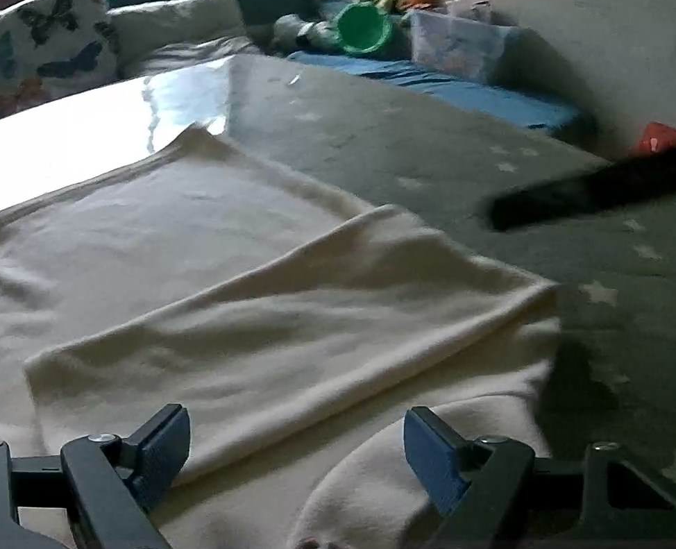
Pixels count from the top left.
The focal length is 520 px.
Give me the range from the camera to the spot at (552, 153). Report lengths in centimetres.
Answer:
The spot at (552, 153) sits about 45.1 centimetres away.
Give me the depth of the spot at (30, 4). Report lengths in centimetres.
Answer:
135.5 centimetres, roughly.
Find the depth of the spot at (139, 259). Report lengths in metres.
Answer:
0.258 metres, roughly.
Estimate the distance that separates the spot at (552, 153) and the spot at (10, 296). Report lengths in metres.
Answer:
Around 0.451 metres.
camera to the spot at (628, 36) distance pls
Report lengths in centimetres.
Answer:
I'd say 155.4 centimetres.
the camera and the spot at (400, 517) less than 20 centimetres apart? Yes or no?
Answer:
yes
